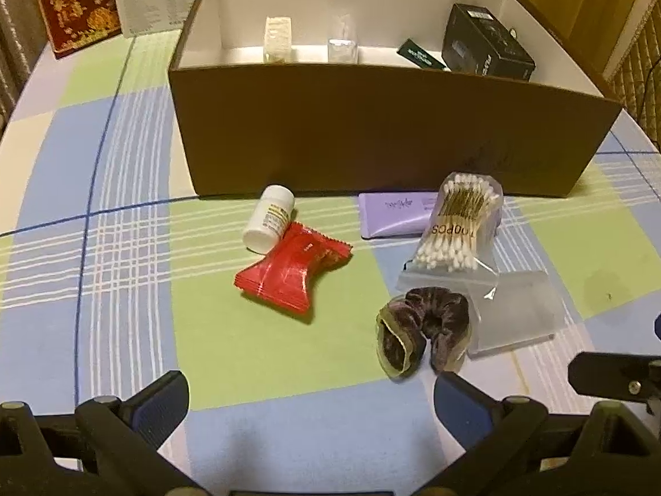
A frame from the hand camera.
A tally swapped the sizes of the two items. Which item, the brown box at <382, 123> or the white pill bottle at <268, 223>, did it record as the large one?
the white pill bottle
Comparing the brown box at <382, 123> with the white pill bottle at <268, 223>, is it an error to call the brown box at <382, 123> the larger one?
no
